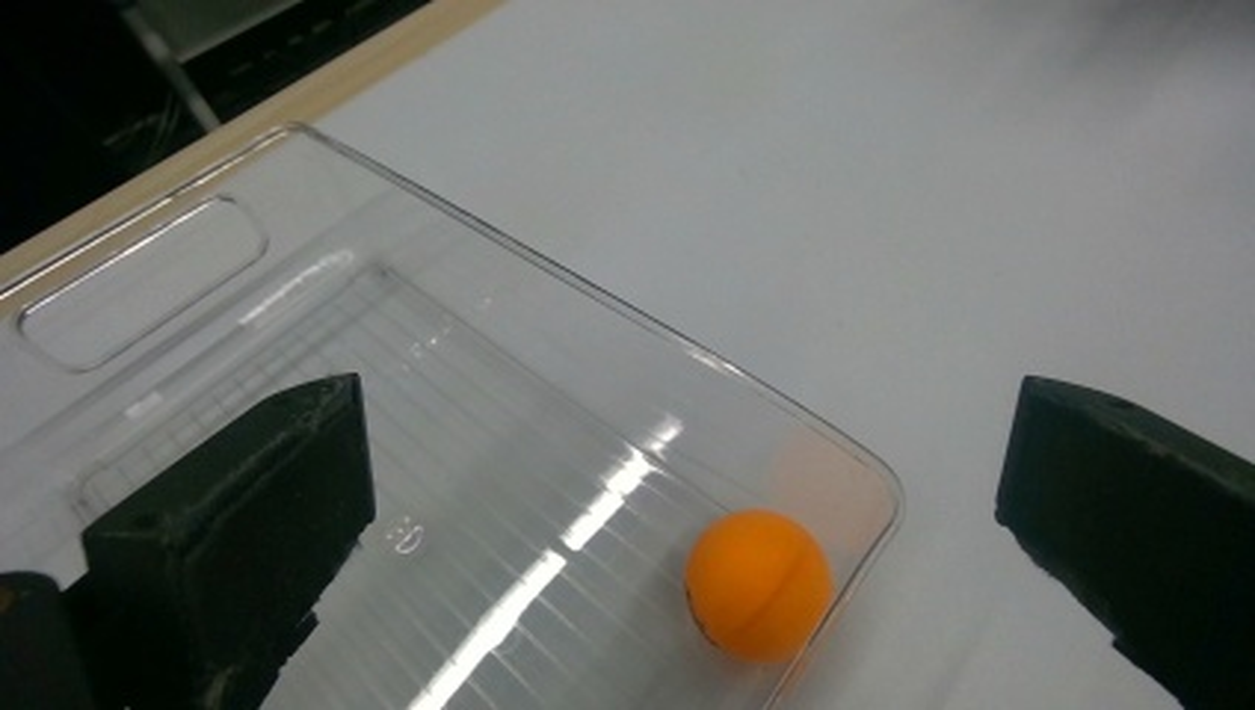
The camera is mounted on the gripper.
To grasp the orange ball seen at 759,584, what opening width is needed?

3.6 centimetres, roughly.

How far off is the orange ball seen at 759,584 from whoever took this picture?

Roughly 16.2 centimetres.

